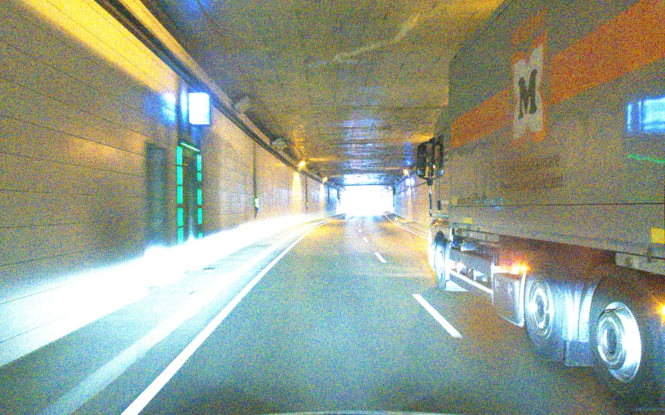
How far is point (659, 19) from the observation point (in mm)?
3757

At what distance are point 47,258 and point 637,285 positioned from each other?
202 inches

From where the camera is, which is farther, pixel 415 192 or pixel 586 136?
pixel 415 192

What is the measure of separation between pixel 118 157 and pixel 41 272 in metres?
2.39

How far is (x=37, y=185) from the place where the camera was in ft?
17.0

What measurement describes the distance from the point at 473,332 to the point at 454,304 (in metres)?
1.81

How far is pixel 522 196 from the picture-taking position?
6357mm

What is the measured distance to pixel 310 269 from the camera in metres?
13.5

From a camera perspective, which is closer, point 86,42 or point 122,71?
point 86,42

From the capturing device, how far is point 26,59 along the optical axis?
5.00 m

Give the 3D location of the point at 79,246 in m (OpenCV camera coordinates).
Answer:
(-2.77, 0.43, 6.00)

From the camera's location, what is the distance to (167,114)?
9.49 metres

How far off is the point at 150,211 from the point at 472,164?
4882 millimetres

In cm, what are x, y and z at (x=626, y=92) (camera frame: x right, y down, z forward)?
(215, -79, 417)

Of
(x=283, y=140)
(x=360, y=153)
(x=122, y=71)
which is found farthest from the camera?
(x=360, y=153)

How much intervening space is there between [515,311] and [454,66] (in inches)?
176

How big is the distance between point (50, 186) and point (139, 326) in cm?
184

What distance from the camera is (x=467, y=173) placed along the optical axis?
8682mm

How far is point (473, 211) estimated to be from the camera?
8.29 m

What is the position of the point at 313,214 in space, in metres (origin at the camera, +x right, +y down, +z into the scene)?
(-2.25, 0.89, 51.66)

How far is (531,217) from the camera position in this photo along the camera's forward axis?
595 cm

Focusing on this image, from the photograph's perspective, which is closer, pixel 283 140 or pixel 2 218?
pixel 2 218

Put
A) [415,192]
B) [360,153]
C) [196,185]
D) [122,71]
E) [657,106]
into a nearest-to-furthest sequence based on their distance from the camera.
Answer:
[657,106]
[122,71]
[196,185]
[360,153]
[415,192]
